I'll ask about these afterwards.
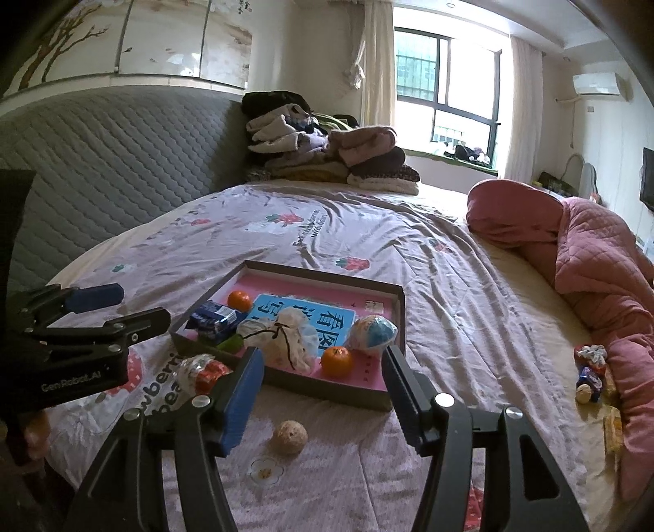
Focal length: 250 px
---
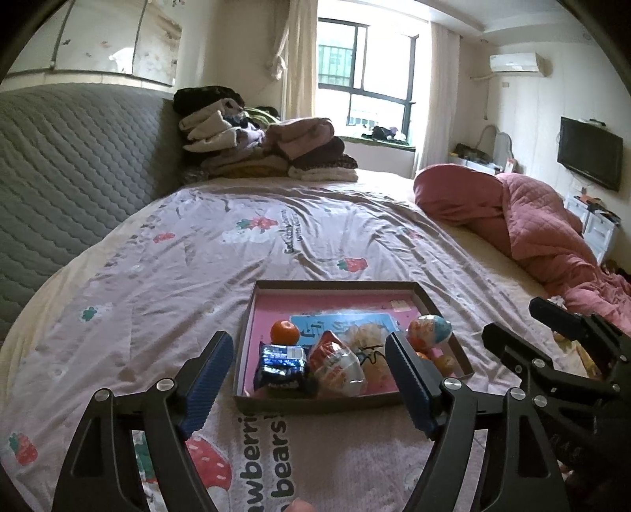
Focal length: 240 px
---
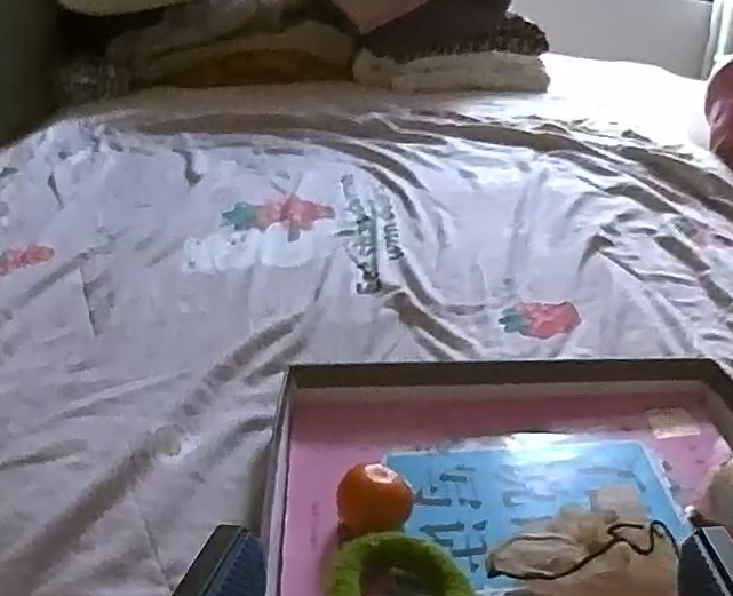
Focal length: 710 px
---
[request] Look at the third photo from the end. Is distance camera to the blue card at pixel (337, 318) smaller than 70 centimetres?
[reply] yes
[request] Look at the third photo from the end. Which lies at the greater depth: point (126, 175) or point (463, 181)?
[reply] point (463, 181)
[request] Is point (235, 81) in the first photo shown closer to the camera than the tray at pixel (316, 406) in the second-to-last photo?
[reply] no
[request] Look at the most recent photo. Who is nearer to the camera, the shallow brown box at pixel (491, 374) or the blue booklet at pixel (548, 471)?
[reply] the blue booklet
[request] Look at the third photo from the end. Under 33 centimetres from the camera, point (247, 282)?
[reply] no
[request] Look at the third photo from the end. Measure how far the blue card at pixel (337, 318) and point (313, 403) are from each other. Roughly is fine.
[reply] 15 centimetres
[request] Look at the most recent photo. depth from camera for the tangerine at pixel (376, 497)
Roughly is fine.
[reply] 35 centimetres
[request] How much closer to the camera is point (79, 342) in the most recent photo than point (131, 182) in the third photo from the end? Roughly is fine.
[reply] 13 centimetres
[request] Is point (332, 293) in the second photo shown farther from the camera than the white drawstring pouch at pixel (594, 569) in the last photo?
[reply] yes
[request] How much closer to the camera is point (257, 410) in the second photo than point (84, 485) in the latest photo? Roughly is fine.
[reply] 15 centimetres
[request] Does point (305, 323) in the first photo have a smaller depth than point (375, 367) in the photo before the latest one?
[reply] no
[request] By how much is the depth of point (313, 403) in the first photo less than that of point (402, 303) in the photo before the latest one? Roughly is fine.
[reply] 17 centimetres
